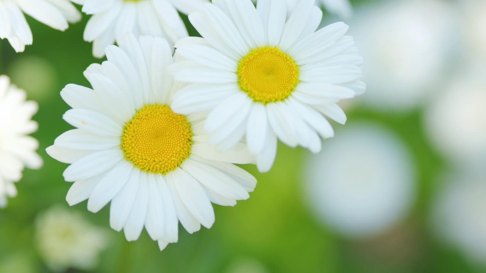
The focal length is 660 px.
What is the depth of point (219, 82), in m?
0.131
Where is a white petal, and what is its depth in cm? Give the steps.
Pixel: (215, 180)
Edges: (183, 162), (247, 198)
Size in the image = sqrt((247 - 183)^2 + (198 - 162)^2) = 73 px
Physical size: about 1.5 cm
Depth = focal length * physical size / size in the image = 660 * 1.5 / 73 = 13.6 cm
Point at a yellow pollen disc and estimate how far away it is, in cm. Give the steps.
Pixel: (157, 139)
Edges: (120, 145), (192, 134)
Size in the image = sqrt((192 - 120)^2 + (145 - 134)^2) = 73 px
Physical size: about 1.5 cm
Depth = focal length * physical size / size in the image = 660 * 1.5 / 73 = 13.6 cm
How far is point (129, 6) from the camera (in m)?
0.148
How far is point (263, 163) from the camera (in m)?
0.124
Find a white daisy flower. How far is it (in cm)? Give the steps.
Pixel: (144, 148)
Edges: (89, 68), (199, 226)
Size in the image = sqrt((199 - 89)^2 + (226 - 68)^2) = 193 px
Physical size: about 4.0 cm
Depth = focal length * physical size / size in the image = 660 * 4.0 / 193 = 13.7 cm
